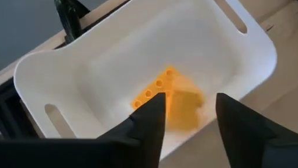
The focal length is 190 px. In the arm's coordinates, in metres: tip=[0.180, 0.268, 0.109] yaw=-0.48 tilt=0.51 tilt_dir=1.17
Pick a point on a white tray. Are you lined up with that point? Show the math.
White tray: pixel (234, 50)
Where the gripper would land: (190, 101)
Offset right in the image ≈ 0.054 m
Offset up in the image ≈ 0.061 m
Image right, in the arm's axes = (cos(yaw), sin(yaw)) = (cos(-0.48), sin(-0.48)) = (0.887, -0.462)
Image up, in the arm's axes = (-sin(yaw), cos(yaw)) = (0.462, 0.887)
Move = offset right × image right + offset up × image up = 0.054 × (0.887, -0.462) + 0.061 × (0.462, 0.887) = (0.076, 0.029) m
Goal = tip + move = (0.180, 0.268) + (0.076, 0.029) = (0.256, 0.297) m
Distance to move = √(0.076² + 0.029²) = 0.081 m
Lined up (within 0.02 m)? 0.081 ≥ 0.02, so no
